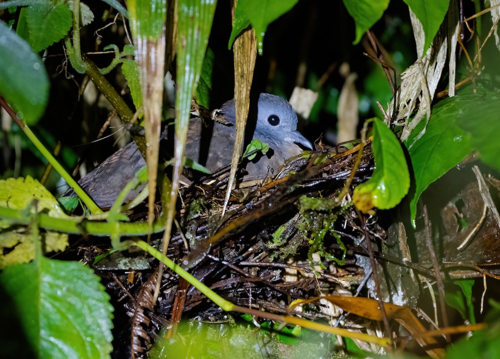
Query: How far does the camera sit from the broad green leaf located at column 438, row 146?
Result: 0.395 meters.
